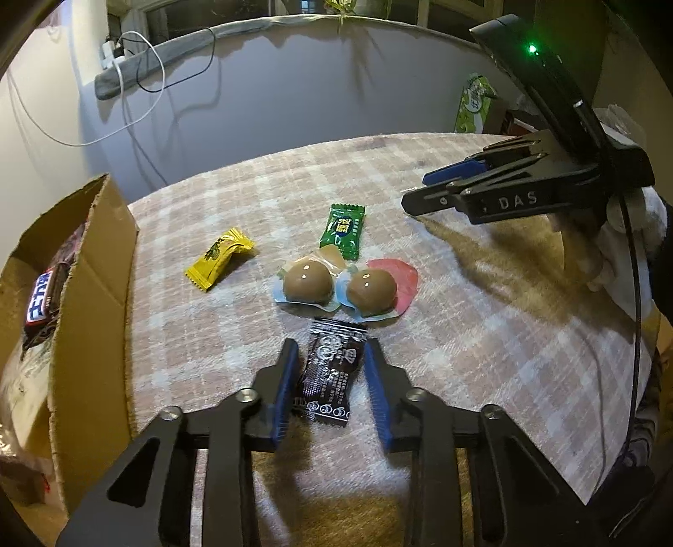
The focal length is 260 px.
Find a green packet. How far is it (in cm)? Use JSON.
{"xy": [343, 229], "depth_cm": 16.9}
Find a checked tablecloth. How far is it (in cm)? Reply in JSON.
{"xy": [463, 337], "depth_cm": 12.9}
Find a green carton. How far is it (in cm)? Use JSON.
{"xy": [475, 101], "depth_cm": 63.3}
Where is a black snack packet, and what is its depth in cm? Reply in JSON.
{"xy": [332, 375], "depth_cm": 11.1}
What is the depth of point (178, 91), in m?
0.396
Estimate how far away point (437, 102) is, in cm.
68.5
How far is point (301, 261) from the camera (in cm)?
15.7
